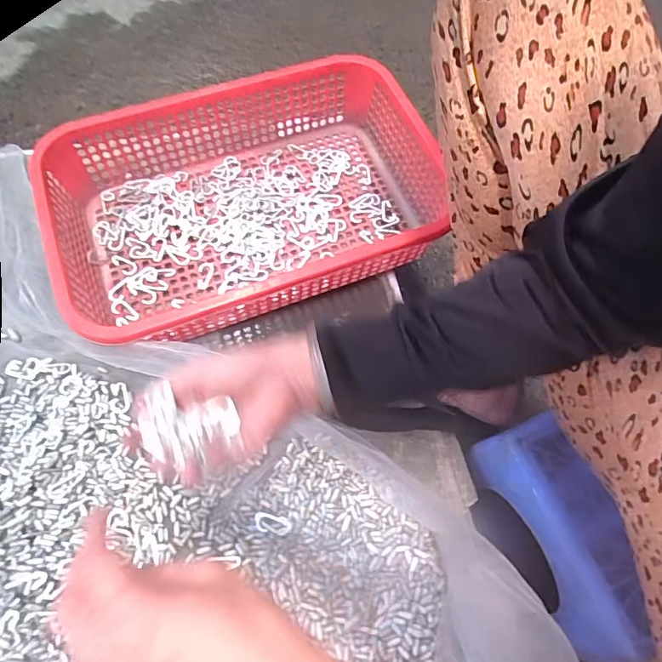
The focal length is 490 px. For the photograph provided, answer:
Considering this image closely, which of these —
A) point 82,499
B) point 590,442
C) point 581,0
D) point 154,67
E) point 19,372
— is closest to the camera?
point 581,0

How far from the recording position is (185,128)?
643 millimetres

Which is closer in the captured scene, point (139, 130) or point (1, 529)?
point (1, 529)

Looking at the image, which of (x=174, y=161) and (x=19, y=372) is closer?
(x=19, y=372)

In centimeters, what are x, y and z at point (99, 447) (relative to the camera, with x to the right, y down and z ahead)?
(-24.9, 12.5, 52.5)

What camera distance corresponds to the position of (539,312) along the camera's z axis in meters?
0.317

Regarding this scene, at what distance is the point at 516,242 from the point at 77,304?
1.438 ft

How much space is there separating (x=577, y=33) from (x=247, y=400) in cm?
32.5

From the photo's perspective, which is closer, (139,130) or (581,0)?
(581,0)

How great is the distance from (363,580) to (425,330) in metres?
0.280

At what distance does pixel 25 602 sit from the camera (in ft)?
1.387

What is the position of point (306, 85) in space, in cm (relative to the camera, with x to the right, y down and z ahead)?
(-3.3, -33.1, 65.7)

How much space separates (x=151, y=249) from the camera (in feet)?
2.071

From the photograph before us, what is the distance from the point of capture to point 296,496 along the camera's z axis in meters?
0.509

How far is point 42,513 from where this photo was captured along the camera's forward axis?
46.3 cm

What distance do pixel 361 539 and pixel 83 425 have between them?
321 millimetres

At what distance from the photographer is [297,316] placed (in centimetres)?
60.0

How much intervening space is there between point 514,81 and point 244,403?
0.938ft

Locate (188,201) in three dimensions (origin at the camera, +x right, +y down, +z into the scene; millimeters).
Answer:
(-193, -176, 660)

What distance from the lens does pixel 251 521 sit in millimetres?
500

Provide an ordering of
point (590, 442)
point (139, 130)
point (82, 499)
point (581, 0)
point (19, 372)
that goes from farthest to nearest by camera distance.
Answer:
point (139, 130)
point (19, 372)
point (82, 499)
point (590, 442)
point (581, 0)

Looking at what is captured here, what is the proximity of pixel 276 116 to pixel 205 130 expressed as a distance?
10.0cm

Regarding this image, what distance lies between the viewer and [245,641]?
199 millimetres
